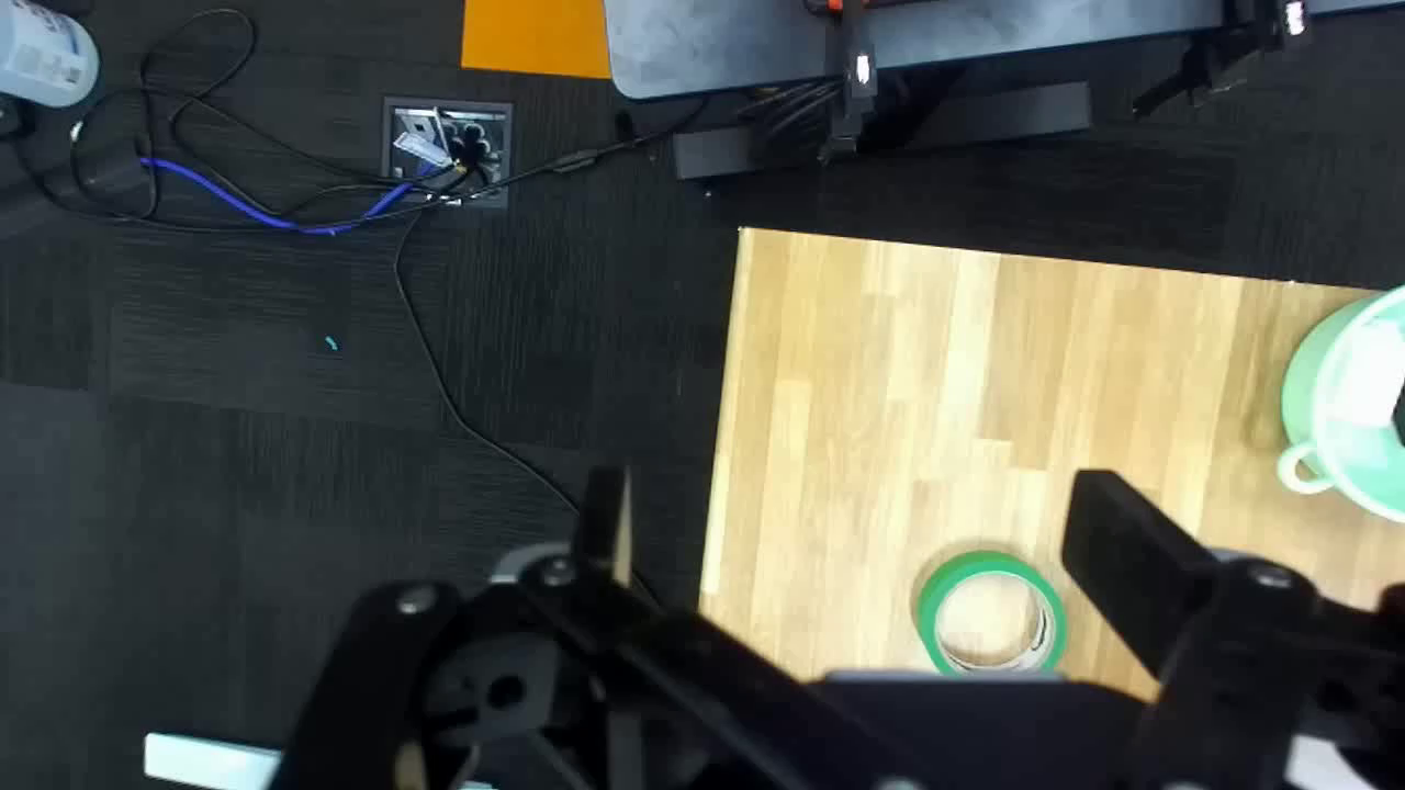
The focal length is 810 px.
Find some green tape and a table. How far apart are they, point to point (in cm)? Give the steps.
Green tape: at (932, 608), depth: about 57.6 cm
Table: at (879, 362), depth: about 58.6 cm
Gap across the image: about 18.0 cm
Depth gap = 58.6 - 57.6 = 1.0 cm
Straight-line distance = sqrt(gap across the image^2 + depth gap^2) = sqrt(18.0^2 + 1.0^2) = 18.0 cm
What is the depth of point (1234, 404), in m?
0.57
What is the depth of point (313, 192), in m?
1.39
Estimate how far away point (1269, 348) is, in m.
0.56
